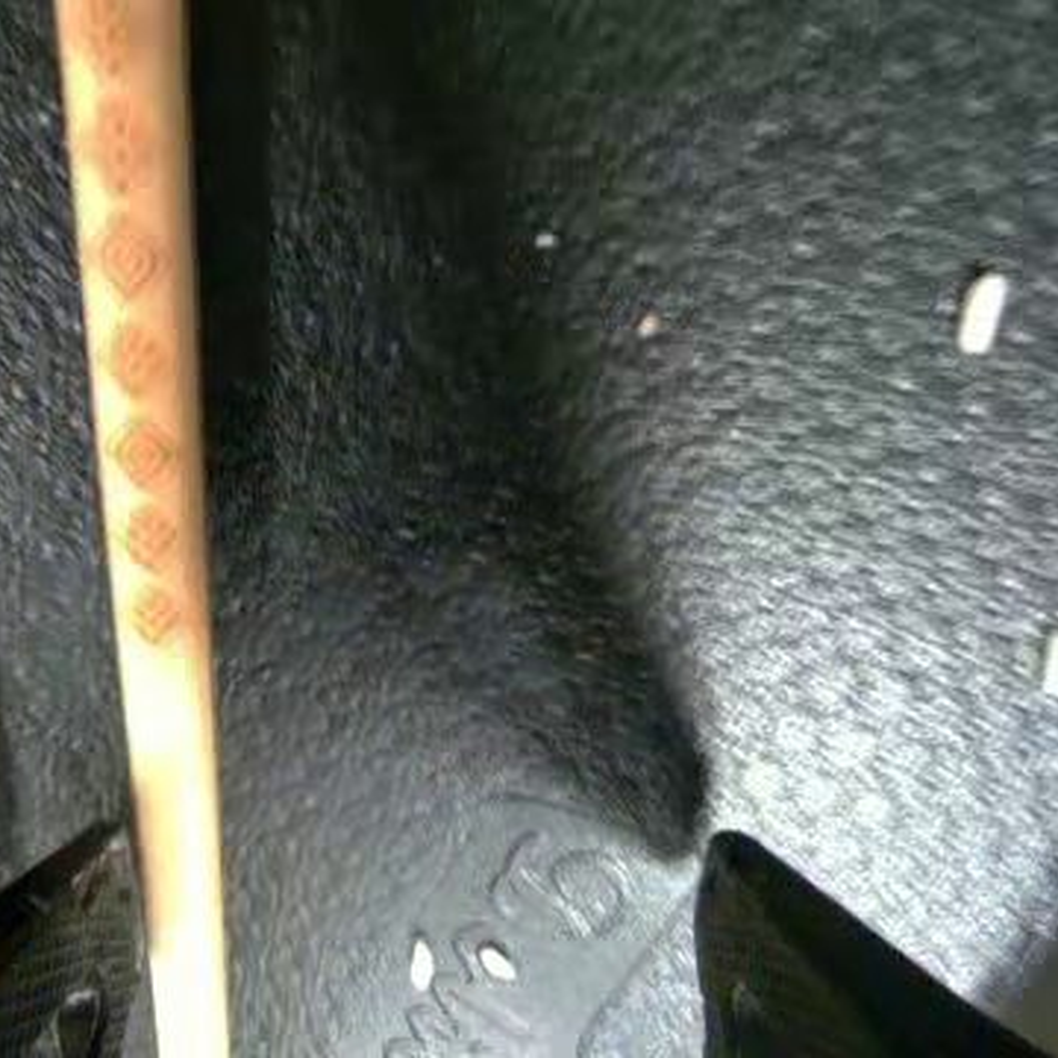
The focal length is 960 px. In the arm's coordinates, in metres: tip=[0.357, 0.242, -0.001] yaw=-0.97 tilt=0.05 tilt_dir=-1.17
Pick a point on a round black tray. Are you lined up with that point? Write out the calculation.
Round black tray: at (797, 442)
Spot straight below the gripper: (399, 854)
Error right in the image ≈ 0.033 m
Error up in the image ≈ 0.044 m
Image right, in the arm's axes = (cos(yaw), sin(yaw)) = (cos(-0.97), sin(-0.97)) = (0.565, -0.825)
Image up, in the arm's axes = (-sin(yaw), cos(yaw)) = (0.825, 0.565)
Move = error right × image right + error up × image up = 0.033 × (0.565, -0.825) + 0.044 × (0.825, 0.565) = (0.055, -0.002) m
New position = tip + move = (0.357, 0.242) + (0.055, -0.002) = (0.412, 0.240) m
Distance to move = √(0.055² + (-0.002)²) = 0.055 m
Lined up (within 0.02 m)? 0.055 ≥ 0.02, so no
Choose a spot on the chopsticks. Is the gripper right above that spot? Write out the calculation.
Chopsticks: at (145, 442)
Spot straight below the gripper: (399, 854)
Error right in the image ≈ -0.021 m
Error up in the image ≈ 0.046 m
Image right, in the arm's axes = (cos(yaw), sin(yaw)) = (cos(-0.97), sin(-0.97)) = (0.565, -0.825)
Image up, in the arm's axes = (-sin(yaw), cos(yaw)) = (0.825, 0.565)
Move = error right × image right + error up × image up = -0.021 × (0.565, -0.825) + 0.046 × (0.825, 0.565) = (0.026, 0.043) m
New position = tip + move = (0.357, 0.242) + (0.026, 0.043) = (0.383, 0.285) m
Distance to move = √(0.026² + 0.043²) = 0.050 m
Lined up (within 0.02 m)? 0.050 ≥ 0.02, so no
